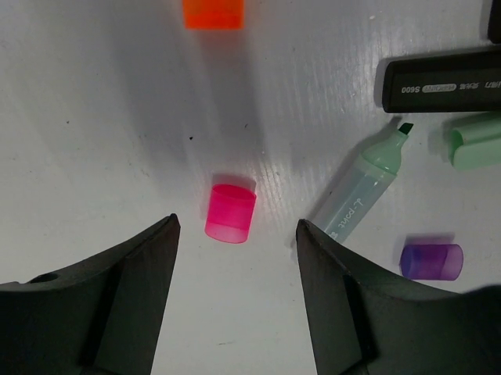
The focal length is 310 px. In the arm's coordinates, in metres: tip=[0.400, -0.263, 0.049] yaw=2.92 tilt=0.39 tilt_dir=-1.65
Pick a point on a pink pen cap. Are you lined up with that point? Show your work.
Pink pen cap: pixel (230, 213)
Going straight down, the gripper lands at: (241, 201)
Error right in the image ≈ -0.006 m
Error up in the image ≈ -0.008 m
Image right, in the arm's axes = (cos(yaw), sin(yaw)) = (cos(2.92), sin(2.92)) = (-0.976, 0.220)
Image up, in the arm's axes = (-sin(yaw), cos(yaw)) = (-0.220, -0.976)
Move = error right * image right + error up * image up = -0.006 * (-0.976, 0.220) + (-0.008) * (-0.220, -0.976) = (0.008, 0.006) m
Goal = tip + move = (0.400, -0.263) + (0.008, 0.006) = (0.408, -0.257) m
Length of the move = sqrt(0.008^2 + 0.006^2) = 0.010 m
Lined up (within 0.02 m)? 0.010 < 0.02, so yes
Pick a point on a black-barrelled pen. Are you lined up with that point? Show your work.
Black-barrelled pen: pixel (443, 80)
Going straight down, the gripper lands at: (241, 201)
Error right in the image ≈ 0.091 m
Error up in the image ≈ 0.065 m
Image right, in the arm's axes = (cos(yaw), sin(yaw)) = (cos(2.92), sin(2.92)) = (-0.976, 0.220)
Image up, in the arm's axes = (-sin(yaw), cos(yaw)) = (-0.220, -0.976)
Move = error right * image right + error up * image up = 0.091 * (-0.976, 0.220) + 0.065 * (-0.220, -0.976) = (-0.103, -0.043) m
Goal = tip + move = (0.400, -0.263) + (-0.103, -0.043) = (0.297, -0.306) m
Length of the move = sqrt((-0.103)^2 + (-0.043)^2) = 0.112 m
Lined up (within 0.02 m)? 0.112 >= 0.02, so no
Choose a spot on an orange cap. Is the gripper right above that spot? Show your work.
Orange cap: pixel (213, 14)
Going straight down, the gripper lands at: (241, 201)
Error right in the image ≈ -0.011 m
Error up in the image ≈ 0.091 m
Image right, in the arm's axes = (cos(yaw), sin(yaw)) = (cos(2.92), sin(2.92)) = (-0.976, 0.220)
Image up, in the arm's axes = (-sin(yaw), cos(yaw)) = (-0.220, -0.976)
Move = error right * image right + error up * image up = -0.011 * (-0.976, 0.220) + 0.091 * (-0.220, -0.976) = (-0.009, -0.091) m
Goal = tip + move = (0.400, -0.263) + (-0.009, -0.091) = (0.391, -0.354) m
Length of the move = sqrt((-0.009)^2 + (-0.091)^2) = 0.091 m
Lined up (within 0.02 m)? 0.091 >= 0.02, so no
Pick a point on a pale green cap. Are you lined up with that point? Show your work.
Pale green cap: pixel (475, 141)
Going straight down, the gripper lands at: (241, 201)
Error right in the image ≈ 0.115 m
Error up in the image ≈ 0.037 m
Image right, in the arm's axes = (cos(yaw), sin(yaw)) = (cos(2.92), sin(2.92)) = (-0.976, 0.220)
Image up, in the arm's axes = (-sin(yaw), cos(yaw)) = (-0.220, -0.976)
Move = error right * image right + error up * image up = 0.115 * (-0.976, 0.220) + 0.037 * (-0.220, -0.976) = (-0.120, -0.011) m
Goal = tip + move = (0.400, -0.263) + (-0.120, -0.011) = (0.280, -0.274) m
Length of the move = sqrt((-0.120)^2 + (-0.011)^2) = 0.121 m
Lined up (within 0.02 m)? 0.121 >= 0.02, so no
